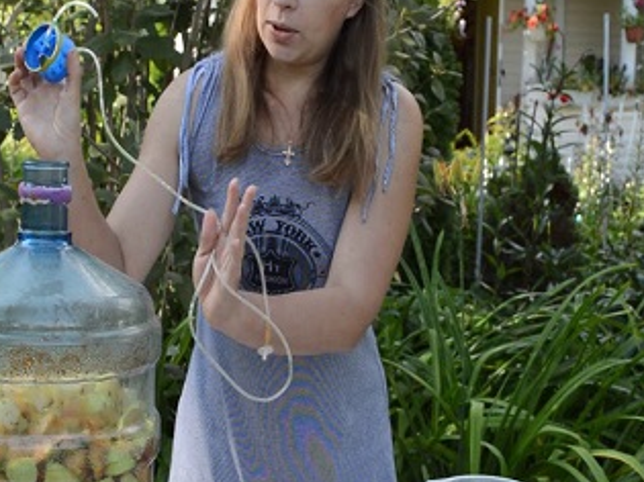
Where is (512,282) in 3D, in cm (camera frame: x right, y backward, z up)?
(78, -549, -17)

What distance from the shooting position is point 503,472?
3.32m

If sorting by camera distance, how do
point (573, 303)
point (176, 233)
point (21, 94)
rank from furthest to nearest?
point (573, 303) > point (176, 233) > point (21, 94)

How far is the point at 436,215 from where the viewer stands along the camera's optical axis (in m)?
5.75

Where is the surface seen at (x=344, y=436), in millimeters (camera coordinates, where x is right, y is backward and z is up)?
(38, -2223, -325)

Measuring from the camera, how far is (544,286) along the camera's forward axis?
5.36 meters

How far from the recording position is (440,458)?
11.6 feet

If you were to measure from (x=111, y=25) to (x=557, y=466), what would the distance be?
64.3 inches

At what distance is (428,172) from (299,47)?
2207 millimetres

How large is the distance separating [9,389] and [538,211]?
165 inches

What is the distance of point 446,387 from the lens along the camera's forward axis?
3640mm

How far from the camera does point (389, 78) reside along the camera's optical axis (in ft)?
7.50

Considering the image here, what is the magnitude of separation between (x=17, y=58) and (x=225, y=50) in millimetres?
461

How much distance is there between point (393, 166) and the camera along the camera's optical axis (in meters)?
2.17

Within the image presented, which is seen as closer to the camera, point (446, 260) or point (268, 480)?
point (268, 480)

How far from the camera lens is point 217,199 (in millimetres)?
2227

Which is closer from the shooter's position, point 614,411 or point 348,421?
point 348,421

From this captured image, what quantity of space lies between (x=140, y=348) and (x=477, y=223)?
417 centimetres

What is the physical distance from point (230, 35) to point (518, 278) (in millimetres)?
3406

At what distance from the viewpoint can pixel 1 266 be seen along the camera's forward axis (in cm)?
158

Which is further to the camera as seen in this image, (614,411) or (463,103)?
(463,103)

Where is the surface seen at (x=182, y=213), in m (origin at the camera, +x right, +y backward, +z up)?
(-0.33, -3.19, 0.07)

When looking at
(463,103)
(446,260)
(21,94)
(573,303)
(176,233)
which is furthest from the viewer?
(463,103)
